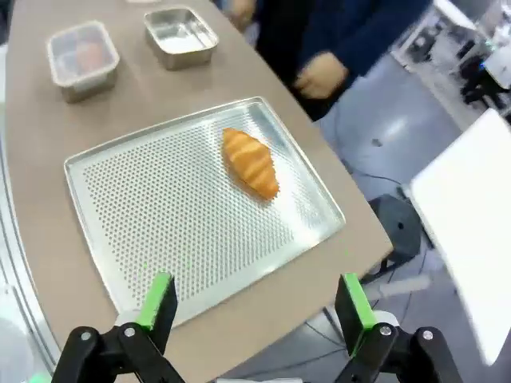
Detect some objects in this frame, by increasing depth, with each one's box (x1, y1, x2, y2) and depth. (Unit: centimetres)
perforated metal tray: [65, 97, 345, 325]; 44.1 cm
croissant: [224, 128, 279, 200]; 46.3 cm
clear lidded container: [47, 21, 120, 102]; 46.6 cm
square metal container: [145, 7, 219, 70]; 60.7 cm

